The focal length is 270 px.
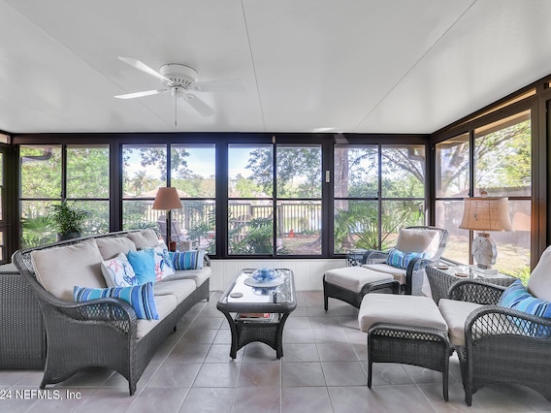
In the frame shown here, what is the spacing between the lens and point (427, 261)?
3.27 m

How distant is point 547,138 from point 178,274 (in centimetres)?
405

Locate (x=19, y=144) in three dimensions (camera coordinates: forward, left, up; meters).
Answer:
(4.56, 4.06, 0.98)

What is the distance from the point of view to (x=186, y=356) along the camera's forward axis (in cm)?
250

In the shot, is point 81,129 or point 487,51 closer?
point 487,51

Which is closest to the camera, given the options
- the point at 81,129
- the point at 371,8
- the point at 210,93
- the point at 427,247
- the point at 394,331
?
the point at 371,8

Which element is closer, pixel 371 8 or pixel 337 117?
pixel 371 8

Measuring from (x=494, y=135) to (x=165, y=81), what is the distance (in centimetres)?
364

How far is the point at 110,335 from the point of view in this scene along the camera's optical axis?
2.01 meters

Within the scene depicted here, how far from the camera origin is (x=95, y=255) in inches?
97.6

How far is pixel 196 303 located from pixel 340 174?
287cm

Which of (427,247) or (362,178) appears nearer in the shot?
(427,247)

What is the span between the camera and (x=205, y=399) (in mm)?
1929

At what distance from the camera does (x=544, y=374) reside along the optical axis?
1.67 metres

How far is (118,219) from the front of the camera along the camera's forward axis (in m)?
4.50

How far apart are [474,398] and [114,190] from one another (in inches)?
197

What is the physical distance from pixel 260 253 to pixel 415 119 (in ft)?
9.92

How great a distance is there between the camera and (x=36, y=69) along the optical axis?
2.40 metres

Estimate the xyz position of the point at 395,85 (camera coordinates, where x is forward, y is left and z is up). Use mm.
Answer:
(2618, -1169, 1174)

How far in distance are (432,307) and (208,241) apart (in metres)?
3.34

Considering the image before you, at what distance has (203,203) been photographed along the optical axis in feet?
14.8

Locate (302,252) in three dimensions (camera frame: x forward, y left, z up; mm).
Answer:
(4489, -447, -755)

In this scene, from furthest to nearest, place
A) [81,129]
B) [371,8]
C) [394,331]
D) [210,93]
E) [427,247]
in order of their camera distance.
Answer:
1. [81,129]
2. [427,247]
3. [210,93]
4. [394,331]
5. [371,8]
